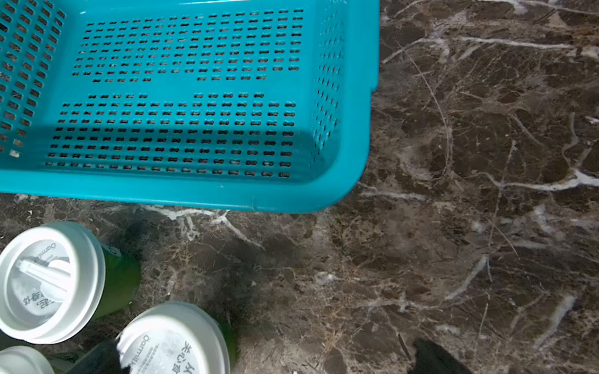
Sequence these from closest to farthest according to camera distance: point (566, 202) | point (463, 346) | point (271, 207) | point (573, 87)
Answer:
1. point (271, 207)
2. point (463, 346)
3. point (566, 202)
4. point (573, 87)

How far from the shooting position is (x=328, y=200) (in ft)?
0.456

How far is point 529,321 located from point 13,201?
45.3 cm

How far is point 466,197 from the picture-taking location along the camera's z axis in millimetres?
243

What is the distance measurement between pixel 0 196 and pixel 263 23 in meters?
0.320

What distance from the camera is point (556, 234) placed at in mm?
233

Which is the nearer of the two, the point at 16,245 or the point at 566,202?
the point at 16,245

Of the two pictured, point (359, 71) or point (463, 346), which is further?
point (463, 346)

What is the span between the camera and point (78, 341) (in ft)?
0.748

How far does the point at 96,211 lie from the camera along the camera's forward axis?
25.7cm

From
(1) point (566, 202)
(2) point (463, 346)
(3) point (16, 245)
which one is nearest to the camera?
(3) point (16, 245)

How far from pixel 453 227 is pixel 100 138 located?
0.325 meters

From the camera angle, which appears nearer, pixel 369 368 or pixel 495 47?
pixel 369 368

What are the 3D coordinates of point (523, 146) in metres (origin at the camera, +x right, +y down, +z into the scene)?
(0.171, -0.030, 0.251)

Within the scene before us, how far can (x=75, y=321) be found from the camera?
0.545 feet

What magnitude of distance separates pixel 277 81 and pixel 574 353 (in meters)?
0.283

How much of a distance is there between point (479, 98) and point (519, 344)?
173 millimetres

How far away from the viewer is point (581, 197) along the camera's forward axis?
238 mm

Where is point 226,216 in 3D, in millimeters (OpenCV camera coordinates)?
(-64, 24, 248)

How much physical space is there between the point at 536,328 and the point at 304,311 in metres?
0.154

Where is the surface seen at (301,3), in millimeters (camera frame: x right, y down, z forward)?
(0, -173, 297)

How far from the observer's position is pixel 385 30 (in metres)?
0.287

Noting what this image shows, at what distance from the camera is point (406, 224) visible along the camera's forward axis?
0.786 feet
